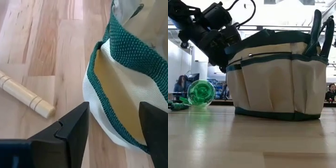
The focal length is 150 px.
Along the approach direction, how far must the gripper still advance to reach the wooden-handled rake at (3, 84), in centimeters?
Answer: 8.0cm
The wooden-handled rake at (3, 84) on the left side of the tool? Write 1 for yes and 0 for no.
Answer: 1
